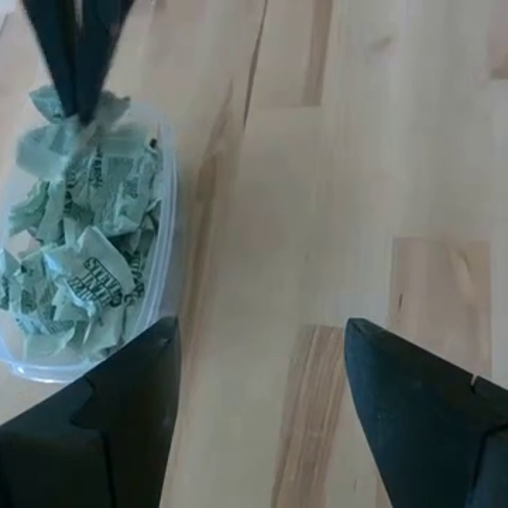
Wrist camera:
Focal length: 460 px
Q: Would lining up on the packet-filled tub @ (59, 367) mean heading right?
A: No
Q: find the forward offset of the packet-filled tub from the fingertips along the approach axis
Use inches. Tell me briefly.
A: Around 3.1 in to go.
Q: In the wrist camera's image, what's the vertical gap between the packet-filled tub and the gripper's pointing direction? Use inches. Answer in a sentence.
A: Jog 2.4 in down.
